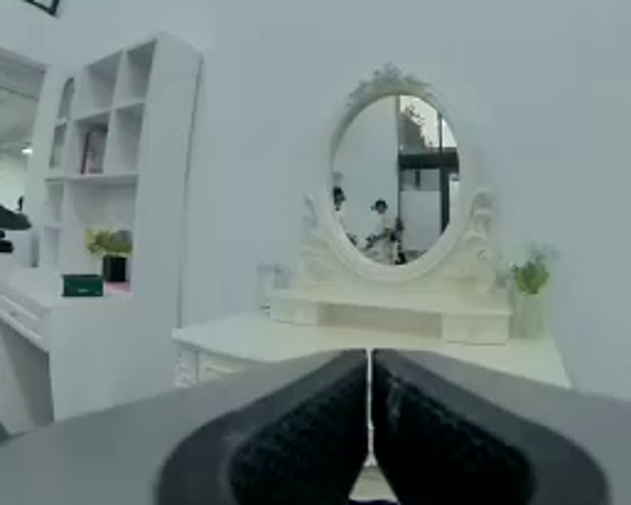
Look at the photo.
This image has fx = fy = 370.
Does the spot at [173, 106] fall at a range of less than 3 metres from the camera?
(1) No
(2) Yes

(2) Yes

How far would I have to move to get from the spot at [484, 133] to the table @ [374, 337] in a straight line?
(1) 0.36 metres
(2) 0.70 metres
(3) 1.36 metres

(2) 0.70 metres

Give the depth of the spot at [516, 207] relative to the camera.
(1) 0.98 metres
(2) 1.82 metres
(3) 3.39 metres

(1) 0.98 metres

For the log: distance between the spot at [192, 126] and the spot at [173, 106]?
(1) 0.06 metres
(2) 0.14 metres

(2) 0.14 metres

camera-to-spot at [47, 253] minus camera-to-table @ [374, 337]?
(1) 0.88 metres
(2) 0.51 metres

(1) 0.88 metres

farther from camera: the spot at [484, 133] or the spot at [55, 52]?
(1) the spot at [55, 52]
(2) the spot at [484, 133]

(1) the spot at [55, 52]

